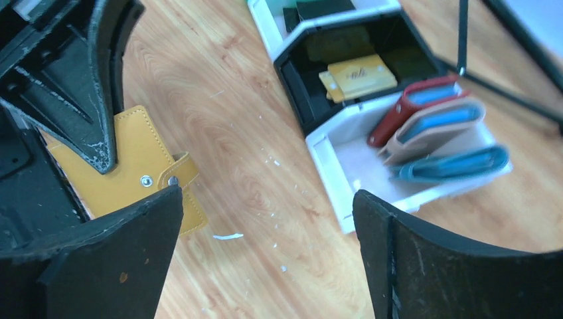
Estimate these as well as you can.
With respect to the tan wallet seen at <149, 169>, the card holder seen at <442, 121> is positioned to the right in the frame.
From the camera's view, relative to the blue wallet seen at <481, 162>, the tan wallet seen at <149, 169> is on the left.
Considering only the image's vertical axis, the way the card holder seen at <442, 121> lies from the tan wallet seen at <149, 169> is up.
